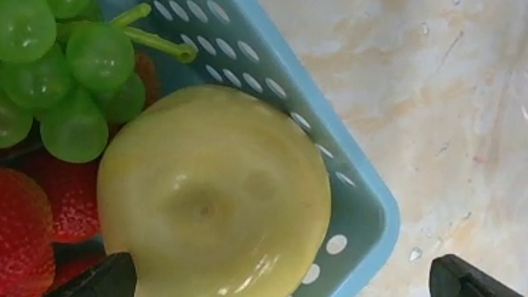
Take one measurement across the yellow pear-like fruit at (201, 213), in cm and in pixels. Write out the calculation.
True span: about 6.3 cm
Opposite edges: (131, 255), (314, 146)
Span in the image = sqrt((314 - 131)^2 + (255 - 146)^2) = 213 px
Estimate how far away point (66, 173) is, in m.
0.188
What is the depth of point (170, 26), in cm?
20.3
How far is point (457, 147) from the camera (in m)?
0.318
